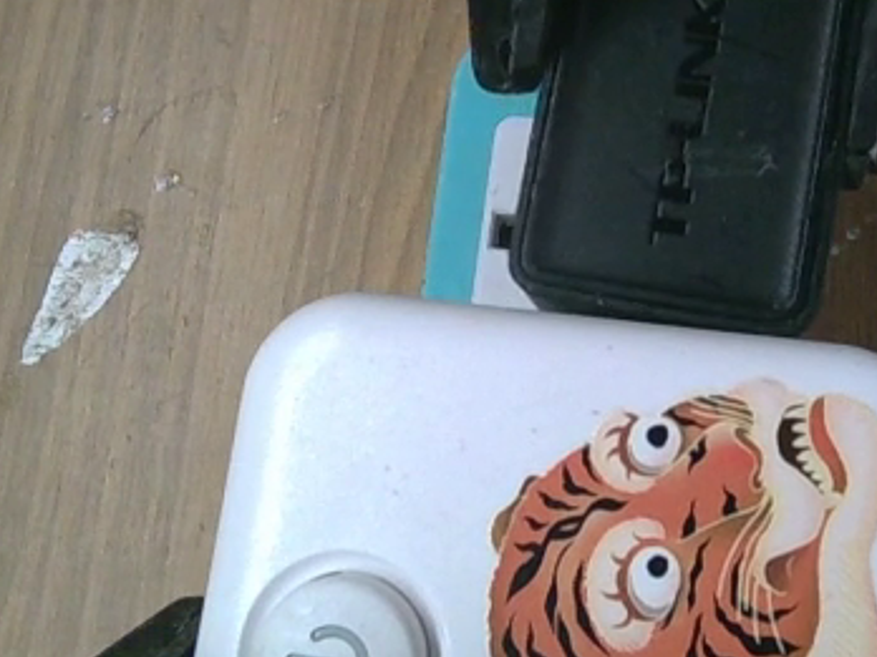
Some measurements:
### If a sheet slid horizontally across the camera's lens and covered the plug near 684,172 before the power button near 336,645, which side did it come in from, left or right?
Right

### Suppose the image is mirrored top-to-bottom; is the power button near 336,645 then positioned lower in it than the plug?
No

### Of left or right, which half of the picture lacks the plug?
Left

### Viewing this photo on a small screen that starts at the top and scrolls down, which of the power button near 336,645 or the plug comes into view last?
The power button

